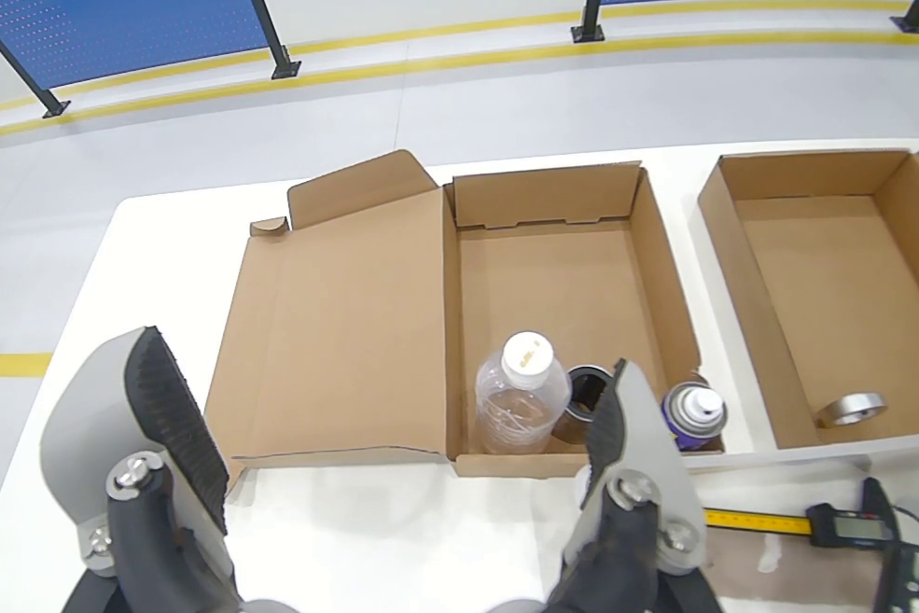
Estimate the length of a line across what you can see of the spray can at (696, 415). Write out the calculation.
Actual size ~ 4.7 cm
Endpoints: (682, 383), (709, 442)
Size in pixels = sqrt((709 - 682)**2 + (442 - 383)**2) = 65 px
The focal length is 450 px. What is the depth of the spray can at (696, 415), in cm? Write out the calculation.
Depth = focal length * actual size / size in pixels = 450 * 4.7 / 65 = 32.5 cm
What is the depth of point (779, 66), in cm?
173.5
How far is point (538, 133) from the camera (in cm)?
176.3
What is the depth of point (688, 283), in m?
0.48
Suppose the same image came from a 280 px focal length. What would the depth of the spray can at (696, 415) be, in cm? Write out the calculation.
Depth = focal length * actual size / size in pixels = 280 * 4.7 / 65 = 20.2 cm
